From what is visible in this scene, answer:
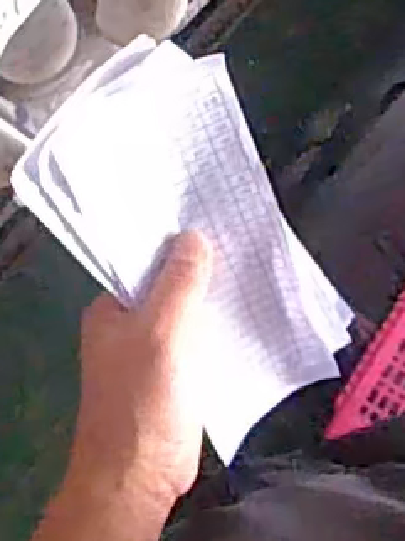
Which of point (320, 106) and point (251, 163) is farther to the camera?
point (320, 106)

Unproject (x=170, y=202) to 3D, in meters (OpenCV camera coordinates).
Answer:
(-0.016, -0.034, 0.475)

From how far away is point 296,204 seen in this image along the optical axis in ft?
4.201

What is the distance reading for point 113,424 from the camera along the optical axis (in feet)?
1.461

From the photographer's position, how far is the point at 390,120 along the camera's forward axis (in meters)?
1.269

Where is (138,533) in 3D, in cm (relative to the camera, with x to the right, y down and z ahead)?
(-3.0, 12.4, 45.6)

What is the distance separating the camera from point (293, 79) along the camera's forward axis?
125.5 cm

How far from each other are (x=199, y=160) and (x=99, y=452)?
14.8 cm

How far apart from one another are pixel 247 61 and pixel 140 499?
0.890 metres

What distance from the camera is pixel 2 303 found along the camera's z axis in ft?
4.802

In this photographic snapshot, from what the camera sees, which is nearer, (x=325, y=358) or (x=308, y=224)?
(x=325, y=358)

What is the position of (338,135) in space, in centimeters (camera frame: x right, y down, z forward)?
(18.0, -17.9, 127.0)

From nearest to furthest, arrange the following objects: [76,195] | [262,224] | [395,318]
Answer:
[76,195], [262,224], [395,318]

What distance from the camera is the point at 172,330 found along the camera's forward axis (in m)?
0.450

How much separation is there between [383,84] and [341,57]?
0.067 meters

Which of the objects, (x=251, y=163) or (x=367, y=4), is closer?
(x=251, y=163)

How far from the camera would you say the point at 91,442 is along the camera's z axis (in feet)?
1.479

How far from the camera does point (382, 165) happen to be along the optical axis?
1.278 m

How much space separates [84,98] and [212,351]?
0.148 metres

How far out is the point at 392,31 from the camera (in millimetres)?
1250

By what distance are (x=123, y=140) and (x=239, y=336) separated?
13.1 centimetres

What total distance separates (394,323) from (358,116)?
0.280 metres

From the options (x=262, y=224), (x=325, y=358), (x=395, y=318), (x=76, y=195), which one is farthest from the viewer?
(x=395, y=318)
